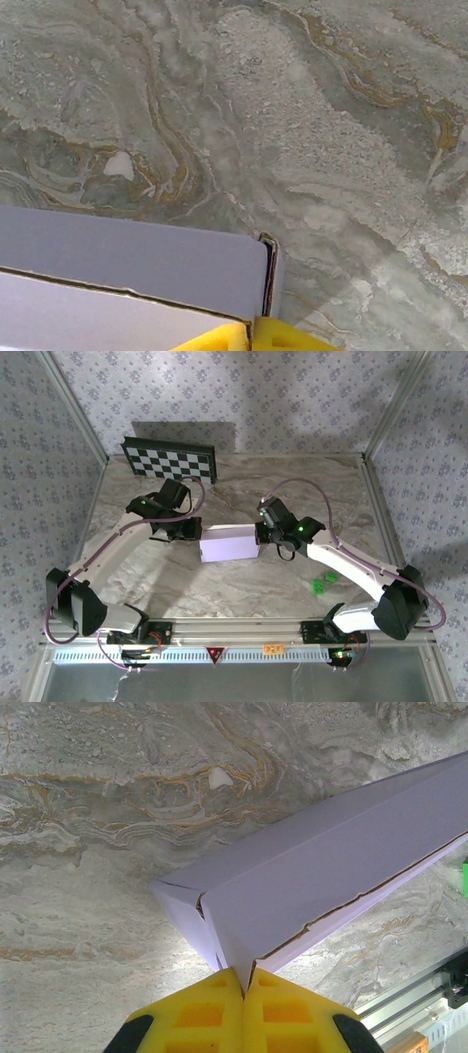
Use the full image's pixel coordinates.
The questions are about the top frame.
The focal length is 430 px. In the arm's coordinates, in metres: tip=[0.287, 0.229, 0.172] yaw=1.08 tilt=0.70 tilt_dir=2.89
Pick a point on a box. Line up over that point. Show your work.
Box: pixel (86, 271)
Spot straight below the gripper: (301, 309)
Error right in the image ≈ -0.033 m
Error up in the image ≈ 0.017 m
Image right, in the arm's axes = (cos(yaw), sin(yaw)) = (cos(1.08), sin(1.08)) = (0.471, 0.882)
Image up, in the arm's axes = (-sin(yaw), cos(yaw)) = (-0.882, 0.471)
Move = error right × image right + error up × image up = -0.033 × (0.471, 0.882) + 0.017 × (-0.882, 0.471) = (-0.031, -0.021) m
Target = tip + move = (0.287, 0.229) + (-0.031, -0.021) = (0.256, 0.208) m
Length of the move = √((-0.031)² + (-0.021)²) = 0.037 m
Lined up before the move (within 0.02 m)? 0.037 ≥ 0.02, so no
